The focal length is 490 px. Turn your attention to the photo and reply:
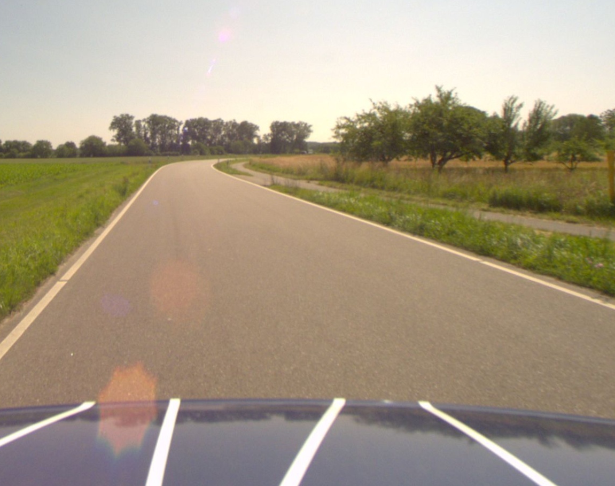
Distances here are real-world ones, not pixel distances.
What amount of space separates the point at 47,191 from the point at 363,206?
21048 millimetres

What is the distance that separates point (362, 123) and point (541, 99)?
10624mm

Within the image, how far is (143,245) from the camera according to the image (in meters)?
8.60

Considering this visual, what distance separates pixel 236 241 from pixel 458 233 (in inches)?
153

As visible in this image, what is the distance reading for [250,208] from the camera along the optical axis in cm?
1457

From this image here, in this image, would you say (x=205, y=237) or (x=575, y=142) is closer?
(x=205, y=237)

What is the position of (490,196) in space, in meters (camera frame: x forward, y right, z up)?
(18.30, 5.73, 1.68)

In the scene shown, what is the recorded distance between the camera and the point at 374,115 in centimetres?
3767

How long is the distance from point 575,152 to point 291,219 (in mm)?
30472

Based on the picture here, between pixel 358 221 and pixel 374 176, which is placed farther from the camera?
pixel 374 176

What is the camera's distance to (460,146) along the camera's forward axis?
33416mm

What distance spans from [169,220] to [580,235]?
960cm

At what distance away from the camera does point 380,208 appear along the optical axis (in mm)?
13328

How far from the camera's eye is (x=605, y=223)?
14624mm

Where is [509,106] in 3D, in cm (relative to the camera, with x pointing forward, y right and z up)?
(3581, 1277, 925)

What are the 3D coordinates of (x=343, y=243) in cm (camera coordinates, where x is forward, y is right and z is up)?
(940, 54, 2)

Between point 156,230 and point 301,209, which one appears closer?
point 156,230

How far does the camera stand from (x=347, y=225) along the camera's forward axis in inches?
468

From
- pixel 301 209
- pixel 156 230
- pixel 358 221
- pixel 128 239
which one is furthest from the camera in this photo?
pixel 301 209

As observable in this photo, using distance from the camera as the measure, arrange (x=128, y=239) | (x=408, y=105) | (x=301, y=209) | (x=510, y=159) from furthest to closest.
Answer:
1. (x=510, y=159)
2. (x=408, y=105)
3. (x=301, y=209)
4. (x=128, y=239)

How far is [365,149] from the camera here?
35.2 meters

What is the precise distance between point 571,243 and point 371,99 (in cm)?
2656

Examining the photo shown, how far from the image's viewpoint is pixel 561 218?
15447 mm
